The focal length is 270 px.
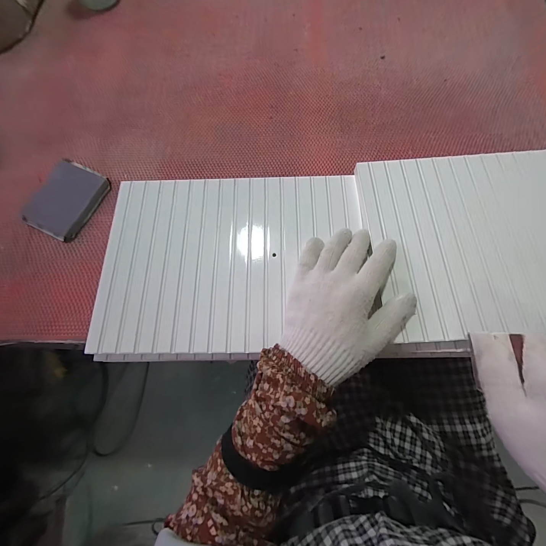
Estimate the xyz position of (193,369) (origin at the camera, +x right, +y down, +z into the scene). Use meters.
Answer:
(-0.324, 0.396, 1.122)

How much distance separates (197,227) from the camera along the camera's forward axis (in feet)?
1.129

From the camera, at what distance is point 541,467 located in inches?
7.80

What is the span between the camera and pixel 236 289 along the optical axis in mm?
318

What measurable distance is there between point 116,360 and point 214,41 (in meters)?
0.677

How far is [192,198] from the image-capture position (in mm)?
357

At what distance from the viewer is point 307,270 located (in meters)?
0.295

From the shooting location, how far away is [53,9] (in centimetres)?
63.7

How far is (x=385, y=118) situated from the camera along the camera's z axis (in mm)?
517

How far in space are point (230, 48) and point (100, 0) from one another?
0.325 m

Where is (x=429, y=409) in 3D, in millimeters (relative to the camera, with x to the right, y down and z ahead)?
(238, 208, 417)

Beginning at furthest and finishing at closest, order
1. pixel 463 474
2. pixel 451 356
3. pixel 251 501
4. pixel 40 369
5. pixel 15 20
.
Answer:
pixel 40 369 > pixel 15 20 > pixel 463 474 > pixel 451 356 > pixel 251 501

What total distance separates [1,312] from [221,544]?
0.514 meters

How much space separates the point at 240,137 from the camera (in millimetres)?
523

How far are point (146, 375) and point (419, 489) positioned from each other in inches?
39.15

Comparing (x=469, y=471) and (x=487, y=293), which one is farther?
(x=487, y=293)

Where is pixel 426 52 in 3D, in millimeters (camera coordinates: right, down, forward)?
(316, -453, 564)

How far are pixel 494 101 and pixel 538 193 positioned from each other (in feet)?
0.927

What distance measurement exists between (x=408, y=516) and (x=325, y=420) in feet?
0.728

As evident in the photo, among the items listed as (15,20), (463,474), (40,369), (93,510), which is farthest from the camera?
(40,369)

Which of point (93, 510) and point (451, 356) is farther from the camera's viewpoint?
point (93, 510)

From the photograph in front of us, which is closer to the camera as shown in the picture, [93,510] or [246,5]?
[246,5]

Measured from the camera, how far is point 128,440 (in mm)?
1017
